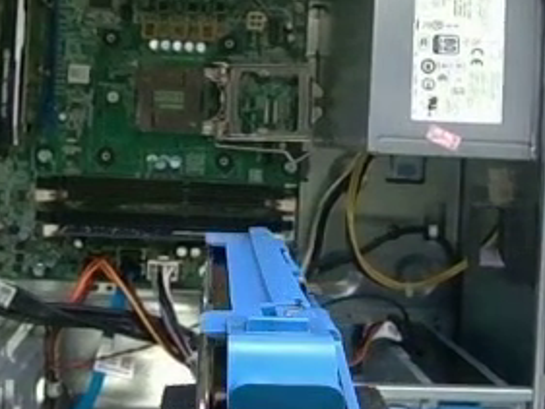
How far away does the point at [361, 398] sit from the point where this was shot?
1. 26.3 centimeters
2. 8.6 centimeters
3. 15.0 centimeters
3. 15.0 centimeters
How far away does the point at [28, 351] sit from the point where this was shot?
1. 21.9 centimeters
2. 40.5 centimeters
2. 40.5 centimeters
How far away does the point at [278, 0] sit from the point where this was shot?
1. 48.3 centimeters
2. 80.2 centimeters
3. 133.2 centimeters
1. 48.3 centimeters
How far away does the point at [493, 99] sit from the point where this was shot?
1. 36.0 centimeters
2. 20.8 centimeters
1. 36.0 centimeters
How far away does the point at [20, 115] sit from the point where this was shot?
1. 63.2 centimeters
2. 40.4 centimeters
2. 40.4 centimeters
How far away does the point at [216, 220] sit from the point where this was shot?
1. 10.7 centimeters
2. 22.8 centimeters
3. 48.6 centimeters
3. 48.6 centimeters
